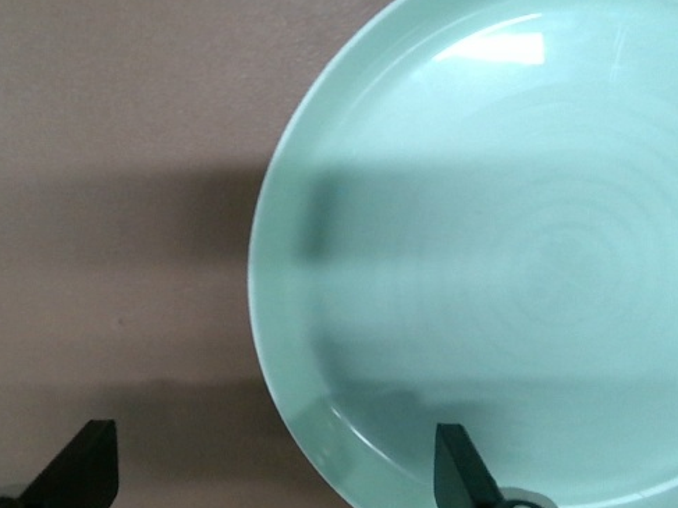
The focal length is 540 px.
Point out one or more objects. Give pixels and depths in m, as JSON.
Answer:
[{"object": "green plate", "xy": [531, 254], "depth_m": 0.161}]

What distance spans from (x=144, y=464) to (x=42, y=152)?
108 mm

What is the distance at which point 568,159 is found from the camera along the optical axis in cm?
15.4

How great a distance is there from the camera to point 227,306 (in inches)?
6.66

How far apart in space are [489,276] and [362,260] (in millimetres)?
38

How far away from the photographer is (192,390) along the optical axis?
0.578ft

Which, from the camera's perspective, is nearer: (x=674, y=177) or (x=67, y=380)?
(x=674, y=177)

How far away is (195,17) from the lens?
14.8cm

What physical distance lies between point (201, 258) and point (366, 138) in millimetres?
62

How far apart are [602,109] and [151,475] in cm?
18.3

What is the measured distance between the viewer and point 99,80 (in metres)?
0.153

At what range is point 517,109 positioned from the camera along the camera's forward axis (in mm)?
151

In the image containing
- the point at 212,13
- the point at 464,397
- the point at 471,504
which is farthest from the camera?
the point at 464,397

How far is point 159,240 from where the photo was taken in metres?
0.164

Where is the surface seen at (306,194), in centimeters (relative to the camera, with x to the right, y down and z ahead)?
(-0.9, -1.7, 15.2)

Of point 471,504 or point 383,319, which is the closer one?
point 471,504

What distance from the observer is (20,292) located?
16.9 cm

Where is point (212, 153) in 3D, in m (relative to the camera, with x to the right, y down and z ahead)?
(-0.038, -0.030, 0.158)
